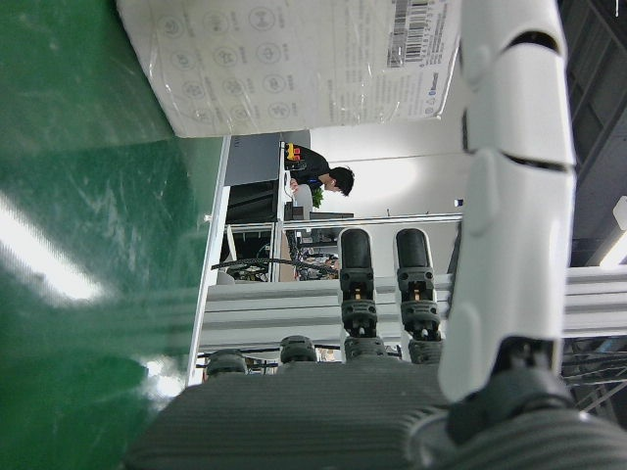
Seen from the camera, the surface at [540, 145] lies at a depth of 7.5 centimetres.
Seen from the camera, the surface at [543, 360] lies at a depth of 7.0 centimetres.
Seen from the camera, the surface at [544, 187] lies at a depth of 7.3 centimetres.
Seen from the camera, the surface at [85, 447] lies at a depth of 15.6 centimetres.
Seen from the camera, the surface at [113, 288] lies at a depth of 18.1 centimetres.
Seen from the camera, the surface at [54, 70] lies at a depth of 13.9 centimetres.
